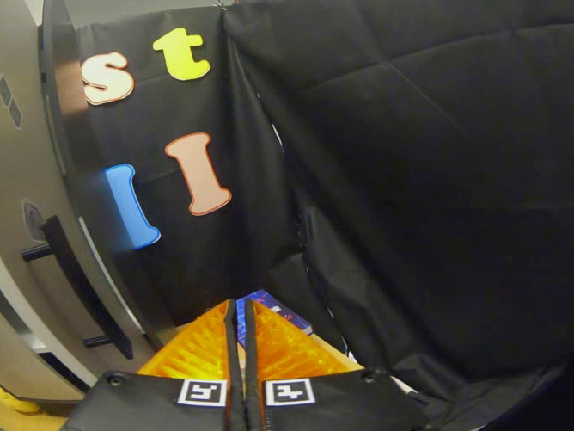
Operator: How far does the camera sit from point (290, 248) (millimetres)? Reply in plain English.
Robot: Point (290, 248) is at a depth of 1101 mm.
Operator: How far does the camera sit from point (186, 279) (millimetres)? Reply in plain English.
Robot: Point (186, 279) is at a depth of 925 mm.
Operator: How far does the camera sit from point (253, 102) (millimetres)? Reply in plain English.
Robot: Point (253, 102) is at a depth of 961 mm.
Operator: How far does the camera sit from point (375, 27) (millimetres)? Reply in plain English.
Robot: Point (375, 27) is at a depth of 464 mm.
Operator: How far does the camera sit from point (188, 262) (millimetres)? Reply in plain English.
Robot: Point (188, 262) is at a depth of 925 mm.
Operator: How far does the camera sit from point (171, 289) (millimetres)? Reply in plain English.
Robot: Point (171, 289) is at a depth of 891 mm.
